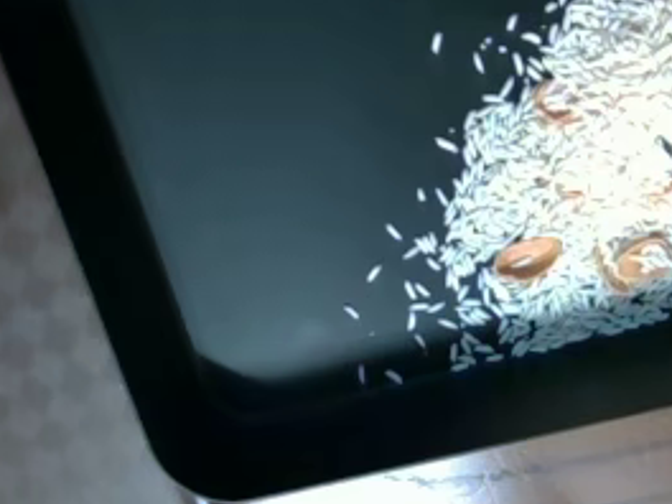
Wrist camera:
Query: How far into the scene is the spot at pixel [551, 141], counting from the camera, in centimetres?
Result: 25.9cm
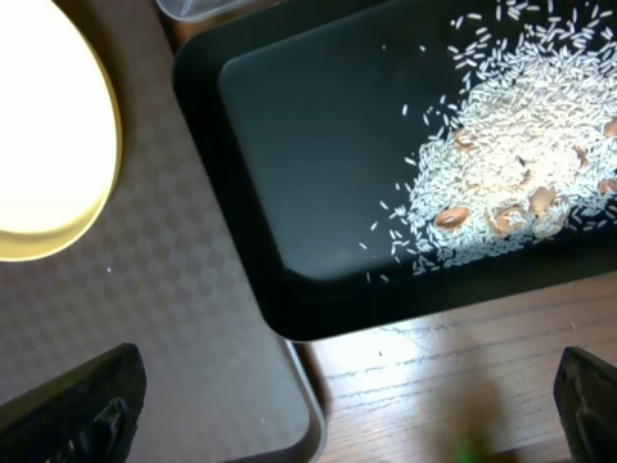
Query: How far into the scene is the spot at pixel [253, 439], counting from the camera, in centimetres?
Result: 33.8cm
